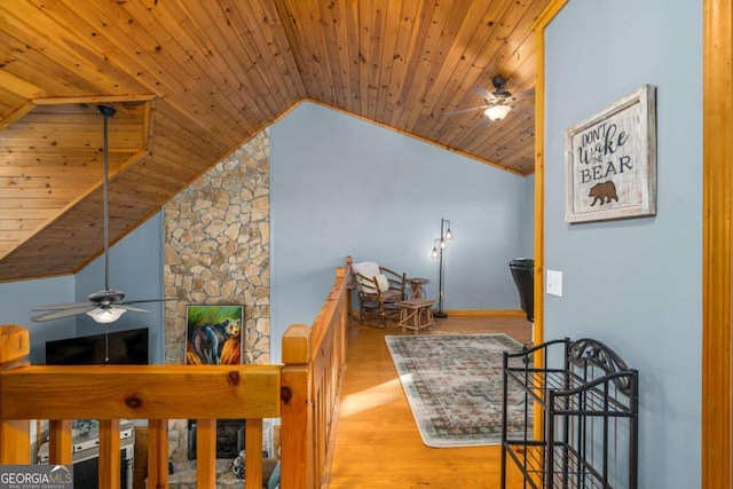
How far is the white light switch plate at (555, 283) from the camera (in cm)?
186.8
